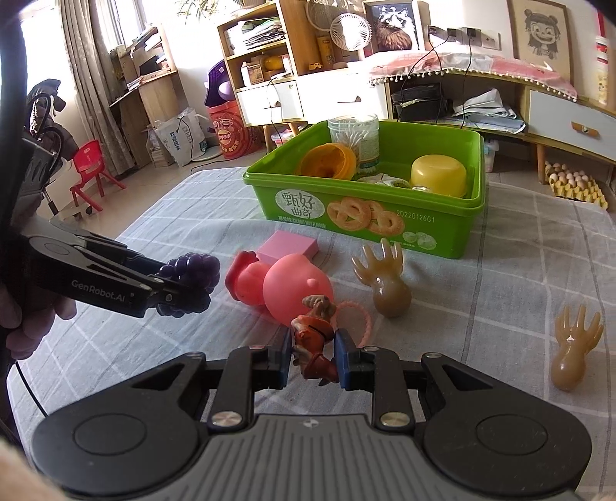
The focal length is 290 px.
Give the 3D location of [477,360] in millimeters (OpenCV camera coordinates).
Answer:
(118, 65, 170)

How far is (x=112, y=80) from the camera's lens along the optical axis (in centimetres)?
178.4

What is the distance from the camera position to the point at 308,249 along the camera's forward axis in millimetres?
269

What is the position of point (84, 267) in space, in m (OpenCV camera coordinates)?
(-0.120, 0.000, 0.118)

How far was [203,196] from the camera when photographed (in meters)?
0.456

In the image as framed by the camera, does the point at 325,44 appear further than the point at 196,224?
Yes

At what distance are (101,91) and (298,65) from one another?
197.6 centimetres

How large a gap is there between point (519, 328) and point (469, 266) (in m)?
0.074

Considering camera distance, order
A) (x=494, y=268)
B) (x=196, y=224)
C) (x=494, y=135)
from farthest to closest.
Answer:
(x=494, y=135) → (x=196, y=224) → (x=494, y=268)

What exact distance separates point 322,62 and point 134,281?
139.6cm

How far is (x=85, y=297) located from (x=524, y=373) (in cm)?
27.9

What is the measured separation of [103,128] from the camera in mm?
1783

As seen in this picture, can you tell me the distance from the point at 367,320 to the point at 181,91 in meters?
2.266

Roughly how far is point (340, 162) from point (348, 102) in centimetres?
86.6

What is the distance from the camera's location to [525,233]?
245mm

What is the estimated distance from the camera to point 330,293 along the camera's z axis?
7.84 inches

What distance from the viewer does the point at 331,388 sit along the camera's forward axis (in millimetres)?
182

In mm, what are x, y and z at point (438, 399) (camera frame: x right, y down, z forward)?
(35, 36, 66)

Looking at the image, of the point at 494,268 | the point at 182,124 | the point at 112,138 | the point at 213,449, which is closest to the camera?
the point at 213,449

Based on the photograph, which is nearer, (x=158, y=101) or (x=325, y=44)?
(x=325, y=44)

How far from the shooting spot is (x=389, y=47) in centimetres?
97.2

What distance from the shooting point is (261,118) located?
1.273 m
